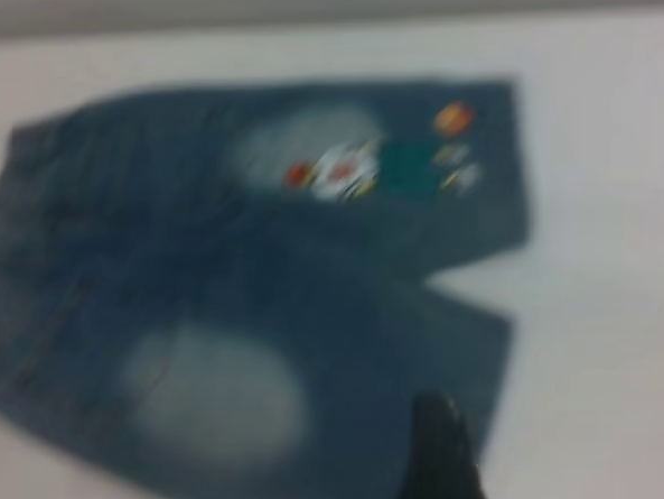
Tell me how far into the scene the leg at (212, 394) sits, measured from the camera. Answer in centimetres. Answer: About 53.7 cm
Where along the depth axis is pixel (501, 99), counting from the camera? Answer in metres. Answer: About 0.632 m
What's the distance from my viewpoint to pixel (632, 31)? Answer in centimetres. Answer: About 64.8 cm
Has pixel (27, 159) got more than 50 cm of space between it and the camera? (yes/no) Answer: Yes
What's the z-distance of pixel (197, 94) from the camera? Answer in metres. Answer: About 0.728 m
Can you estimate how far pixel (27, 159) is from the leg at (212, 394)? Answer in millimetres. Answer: About 362 mm
